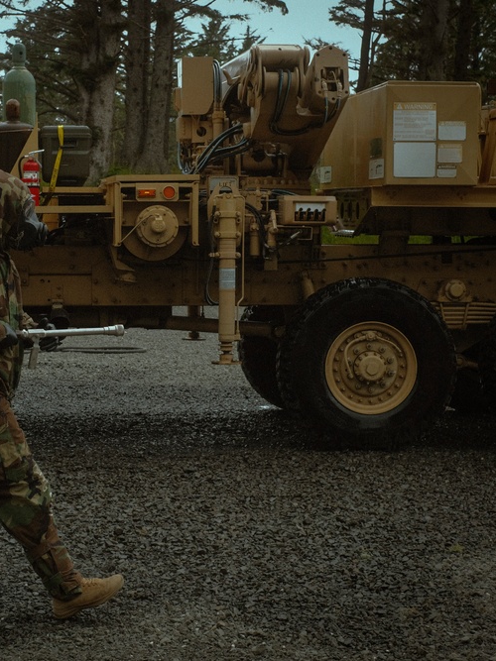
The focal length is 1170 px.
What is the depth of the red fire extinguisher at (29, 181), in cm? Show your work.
Endpoints: (36, 150), (36, 205)
Actual size ≈ 39.6 cm
Size in pixels = 205 − 150 = 55 px
Distance = focal length × actual size ÷ size in pixels = 1170 × 39.6 ÷ 55 = 842.4 cm
